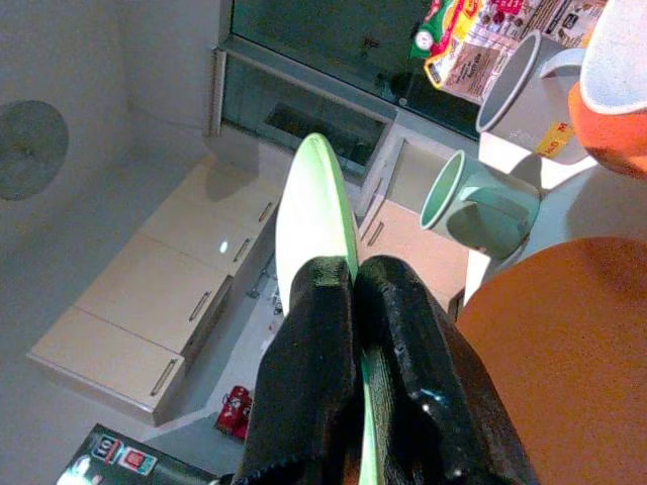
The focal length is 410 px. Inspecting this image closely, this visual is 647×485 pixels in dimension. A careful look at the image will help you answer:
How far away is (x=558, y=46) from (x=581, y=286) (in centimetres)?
19.6

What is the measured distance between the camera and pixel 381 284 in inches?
3.08

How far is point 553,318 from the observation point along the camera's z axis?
0.236m

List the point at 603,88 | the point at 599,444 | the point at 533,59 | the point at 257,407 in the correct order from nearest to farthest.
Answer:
the point at 257,407 < the point at 599,444 < the point at 603,88 < the point at 533,59

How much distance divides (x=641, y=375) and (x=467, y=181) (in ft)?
0.735

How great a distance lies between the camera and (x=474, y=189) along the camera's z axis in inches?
14.11

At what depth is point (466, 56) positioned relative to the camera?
0.432m

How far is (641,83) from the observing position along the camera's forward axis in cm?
20.3

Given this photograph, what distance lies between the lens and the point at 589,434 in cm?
17.5

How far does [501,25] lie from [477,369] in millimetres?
438

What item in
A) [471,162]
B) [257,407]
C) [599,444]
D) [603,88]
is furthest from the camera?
[471,162]

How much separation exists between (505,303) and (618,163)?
0.416 ft

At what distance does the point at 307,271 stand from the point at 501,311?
0.256m

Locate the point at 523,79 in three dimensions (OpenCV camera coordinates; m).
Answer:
(0.151, -0.120, 0.302)

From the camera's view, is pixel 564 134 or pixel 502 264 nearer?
pixel 564 134

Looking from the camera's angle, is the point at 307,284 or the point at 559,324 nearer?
the point at 307,284

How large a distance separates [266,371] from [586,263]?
228 mm

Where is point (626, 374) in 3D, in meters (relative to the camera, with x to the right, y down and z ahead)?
(0.128, 0.057, 0.170)

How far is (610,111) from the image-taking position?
0.652 ft

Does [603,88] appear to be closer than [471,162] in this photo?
Yes

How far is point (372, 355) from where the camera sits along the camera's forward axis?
73mm

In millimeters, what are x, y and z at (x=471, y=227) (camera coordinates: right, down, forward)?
(134, -10, 364)

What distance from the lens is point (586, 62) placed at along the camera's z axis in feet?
0.729
